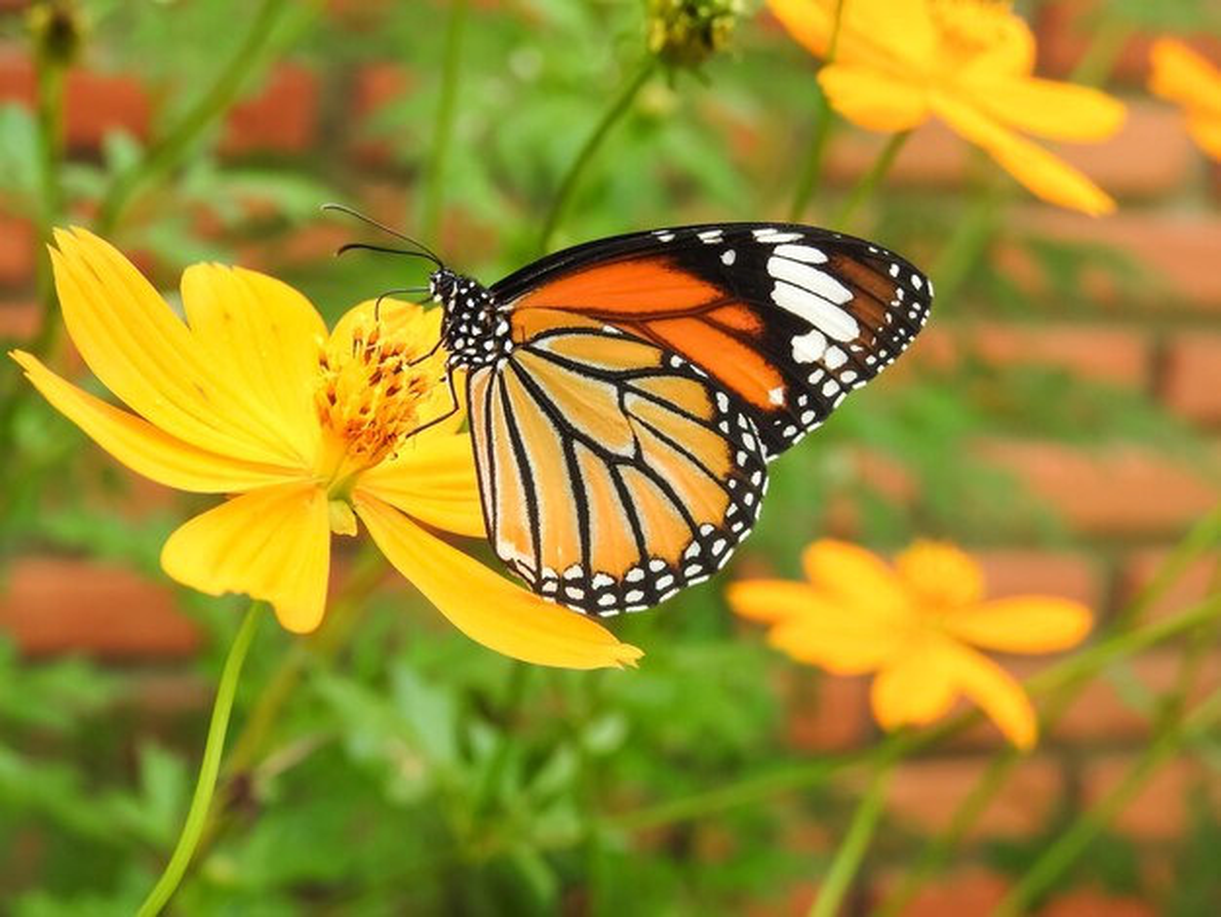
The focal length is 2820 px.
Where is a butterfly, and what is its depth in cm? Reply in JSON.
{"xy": [660, 391], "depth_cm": 30.0}
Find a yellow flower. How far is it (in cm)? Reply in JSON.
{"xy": [295, 441], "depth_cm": 26.4}
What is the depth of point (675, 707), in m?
0.36
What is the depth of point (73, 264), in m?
0.24
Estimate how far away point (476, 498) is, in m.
0.27
